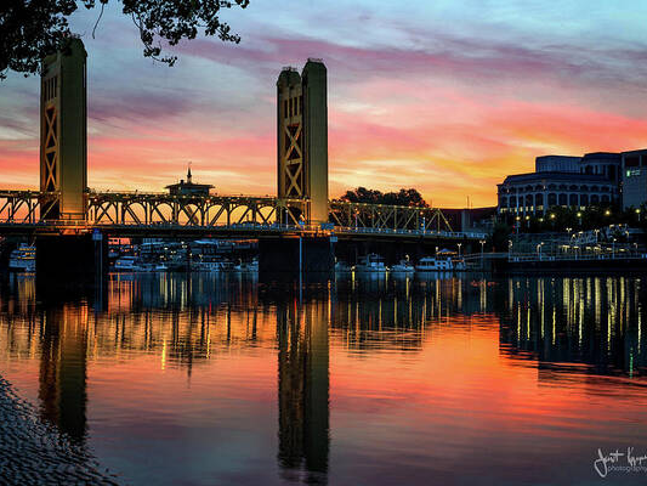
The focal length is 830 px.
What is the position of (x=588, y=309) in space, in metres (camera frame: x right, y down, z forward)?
(14.11, 3.53, 44.34)

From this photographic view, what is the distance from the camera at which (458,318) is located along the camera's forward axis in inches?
1475

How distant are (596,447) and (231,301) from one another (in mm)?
41563

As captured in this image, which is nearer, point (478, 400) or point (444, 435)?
point (444, 435)

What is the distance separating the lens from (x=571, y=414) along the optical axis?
563 inches

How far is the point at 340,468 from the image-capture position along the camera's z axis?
426 inches

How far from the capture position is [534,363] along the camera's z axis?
70.0ft

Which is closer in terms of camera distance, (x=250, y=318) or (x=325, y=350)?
(x=325, y=350)

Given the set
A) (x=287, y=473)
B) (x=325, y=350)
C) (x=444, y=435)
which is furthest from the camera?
(x=325, y=350)

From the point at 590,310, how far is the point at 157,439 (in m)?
34.9

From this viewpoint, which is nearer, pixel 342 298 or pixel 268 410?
pixel 268 410

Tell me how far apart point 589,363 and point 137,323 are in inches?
761

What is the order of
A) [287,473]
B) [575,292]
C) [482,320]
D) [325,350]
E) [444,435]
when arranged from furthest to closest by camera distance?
[575,292] > [482,320] > [325,350] > [444,435] > [287,473]

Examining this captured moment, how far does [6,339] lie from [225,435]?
17.0 metres

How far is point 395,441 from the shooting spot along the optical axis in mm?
12288

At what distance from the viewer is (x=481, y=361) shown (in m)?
21.8

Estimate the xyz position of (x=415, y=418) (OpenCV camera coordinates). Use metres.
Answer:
(1.56, 2.96, 13.99)

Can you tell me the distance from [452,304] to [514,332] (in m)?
19.4

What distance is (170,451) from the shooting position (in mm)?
11646

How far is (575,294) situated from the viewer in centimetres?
6306

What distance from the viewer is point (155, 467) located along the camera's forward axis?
10.8m

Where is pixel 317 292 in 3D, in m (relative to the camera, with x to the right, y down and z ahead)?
(-0.49, 4.00, 67.25)

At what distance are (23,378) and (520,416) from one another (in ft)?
35.3
